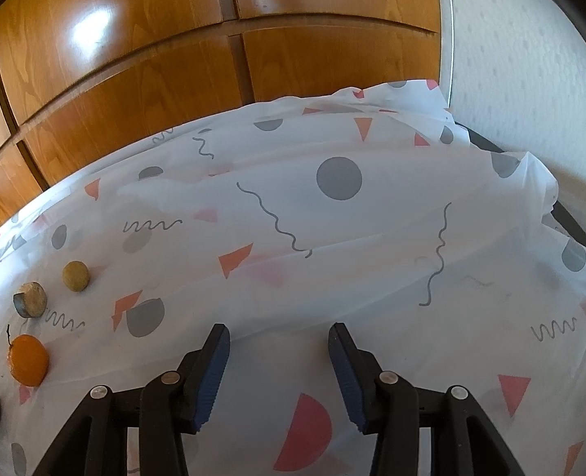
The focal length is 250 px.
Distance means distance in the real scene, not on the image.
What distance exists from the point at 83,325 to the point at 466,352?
248 millimetres

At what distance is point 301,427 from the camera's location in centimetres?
8.6

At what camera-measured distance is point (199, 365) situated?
0.262ft

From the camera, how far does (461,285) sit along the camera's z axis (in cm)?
12.8

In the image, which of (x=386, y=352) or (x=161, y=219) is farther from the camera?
(x=161, y=219)

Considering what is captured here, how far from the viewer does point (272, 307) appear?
13.2cm

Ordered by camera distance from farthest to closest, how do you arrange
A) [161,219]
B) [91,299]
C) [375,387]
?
[161,219] > [91,299] > [375,387]

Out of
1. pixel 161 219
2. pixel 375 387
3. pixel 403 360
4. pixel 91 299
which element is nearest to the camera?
pixel 375 387

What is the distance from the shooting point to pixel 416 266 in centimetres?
14.1

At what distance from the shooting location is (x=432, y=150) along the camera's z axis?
149mm

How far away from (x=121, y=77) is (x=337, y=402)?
417 mm

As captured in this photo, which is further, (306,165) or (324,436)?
(306,165)

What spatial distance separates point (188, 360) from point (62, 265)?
0.216 m

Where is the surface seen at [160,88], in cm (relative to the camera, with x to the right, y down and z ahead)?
(-17.8, -21.4, 26.9)

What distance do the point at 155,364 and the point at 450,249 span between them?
0.195 meters

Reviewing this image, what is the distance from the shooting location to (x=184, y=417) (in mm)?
55

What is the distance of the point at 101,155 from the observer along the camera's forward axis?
28.9 cm

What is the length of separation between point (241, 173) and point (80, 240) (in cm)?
19.2

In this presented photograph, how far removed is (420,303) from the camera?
0.408 feet

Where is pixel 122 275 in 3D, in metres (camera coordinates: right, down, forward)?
(-0.130, 0.026, 0.159)

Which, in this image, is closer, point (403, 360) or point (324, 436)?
point (324, 436)

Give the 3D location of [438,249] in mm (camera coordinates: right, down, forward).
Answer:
(97, 6, 147)

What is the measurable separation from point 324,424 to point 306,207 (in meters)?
0.136
